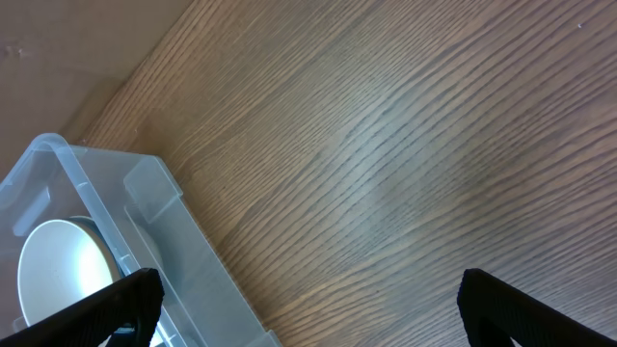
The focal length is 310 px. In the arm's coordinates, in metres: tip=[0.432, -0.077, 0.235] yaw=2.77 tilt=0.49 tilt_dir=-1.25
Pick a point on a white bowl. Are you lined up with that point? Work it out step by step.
White bowl: at (67, 269)
Going straight down, the gripper lands at: (382, 194)
Offset right in the picture ≈ -0.372 m
Offset up in the picture ≈ -0.105 m
Picture right, in the arm's axes = (cos(yaw), sin(yaw)) = (cos(2.77), sin(2.77)) = (-0.932, 0.363)
Picture up, in the arm's axes = (-sin(yaw), cos(yaw)) = (-0.363, -0.932)
Move = offset right × picture right + offset up × picture up = -0.372 × (-0.932, 0.363) + (-0.105) × (-0.363, -0.932) = (0.385, -0.037) m
Goal = tip + move = (0.432, -0.077) + (0.385, -0.037) = (0.817, -0.114) m
Distance to move = √(0.385² + (-0.037)²) = 0.387 m
Lined up (within 0.02 m)? 0.387 ≥ 0.02, so no
